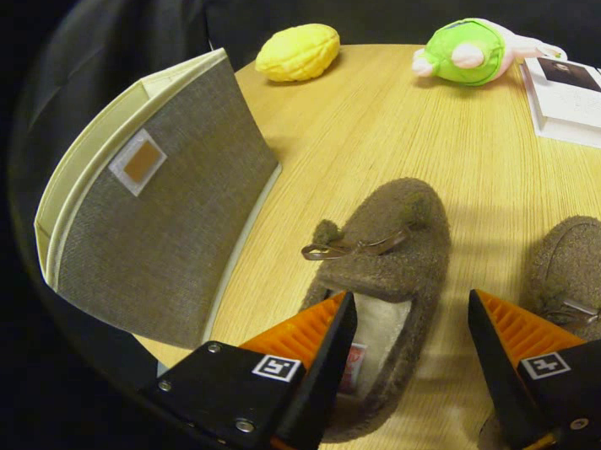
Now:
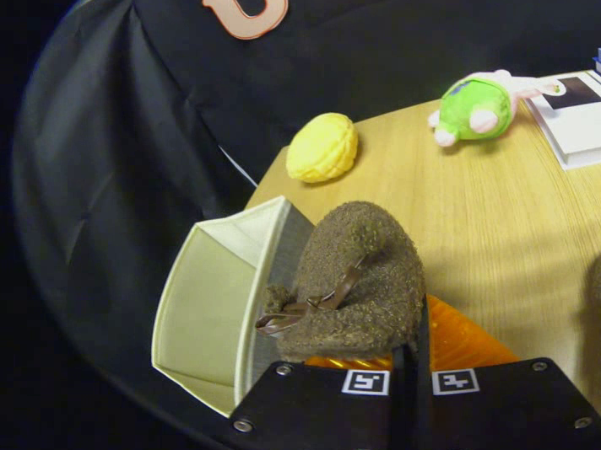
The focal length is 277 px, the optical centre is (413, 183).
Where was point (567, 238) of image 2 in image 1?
[516, 200]
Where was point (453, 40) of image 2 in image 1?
out of view
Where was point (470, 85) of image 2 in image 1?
[468, 25]
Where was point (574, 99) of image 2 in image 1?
[572, 80]
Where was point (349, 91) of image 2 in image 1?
[350, 17]
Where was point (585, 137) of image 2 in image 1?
[570, 110]
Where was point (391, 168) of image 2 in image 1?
[357, 84]
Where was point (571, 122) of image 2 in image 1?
[560, 95]
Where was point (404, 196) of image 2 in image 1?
[355, 115]
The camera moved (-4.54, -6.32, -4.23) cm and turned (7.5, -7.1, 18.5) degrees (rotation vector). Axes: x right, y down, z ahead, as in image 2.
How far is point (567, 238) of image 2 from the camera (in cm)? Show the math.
Same point in image 1: (516, 200)
Lens distortion: too large to triangulate
Estimated depth ≈ 29.1 cm
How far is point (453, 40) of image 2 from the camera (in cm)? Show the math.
Same point in image 1: out of view, so can't triangulate
Estimated depth ≈ 59.9 cm
